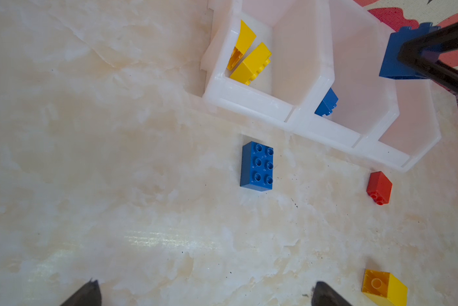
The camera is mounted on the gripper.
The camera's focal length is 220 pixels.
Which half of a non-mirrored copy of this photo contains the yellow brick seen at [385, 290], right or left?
right
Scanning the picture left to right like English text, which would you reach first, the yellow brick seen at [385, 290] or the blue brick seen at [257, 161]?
the blue brick
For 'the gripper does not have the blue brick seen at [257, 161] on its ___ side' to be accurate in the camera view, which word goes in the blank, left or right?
left
